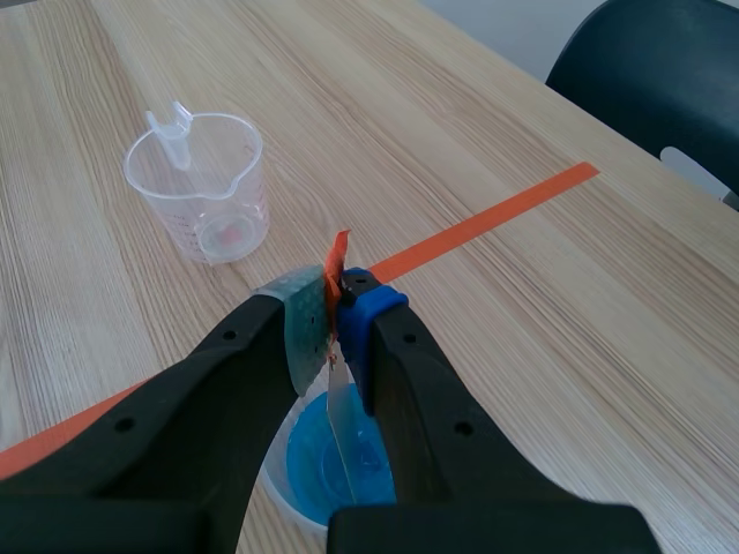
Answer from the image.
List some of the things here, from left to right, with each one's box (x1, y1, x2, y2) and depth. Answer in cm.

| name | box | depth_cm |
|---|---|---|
| orange tape strip | [0, 163, 598, 479] | 27.9 |
| clear plastic measuring cup | [124, 102, 269, 264] | 36.6 |
| dark blue chair | [546, 0, 739, 193] | 48.1 |

